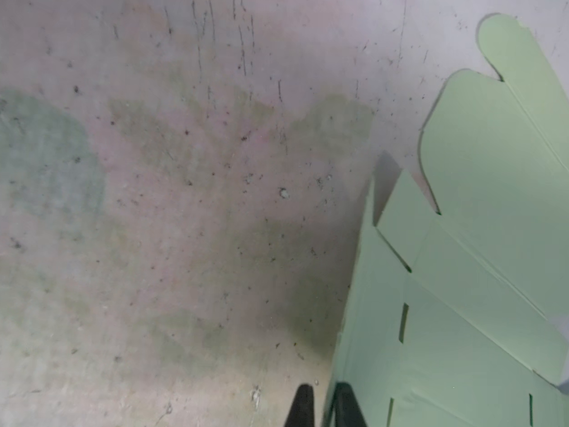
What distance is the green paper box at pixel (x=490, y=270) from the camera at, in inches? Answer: 7.6 inches, roughly.
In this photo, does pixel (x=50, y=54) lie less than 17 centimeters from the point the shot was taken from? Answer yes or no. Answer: Yes
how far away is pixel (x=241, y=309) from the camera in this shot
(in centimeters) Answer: I'd estimate 14.2 centimeters.
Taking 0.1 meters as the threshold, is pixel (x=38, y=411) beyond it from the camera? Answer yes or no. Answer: Yes
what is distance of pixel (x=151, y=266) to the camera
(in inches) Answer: About 5.1 inches from the camera.
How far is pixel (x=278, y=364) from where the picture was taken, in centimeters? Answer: It's about 14.7 centimeters away.
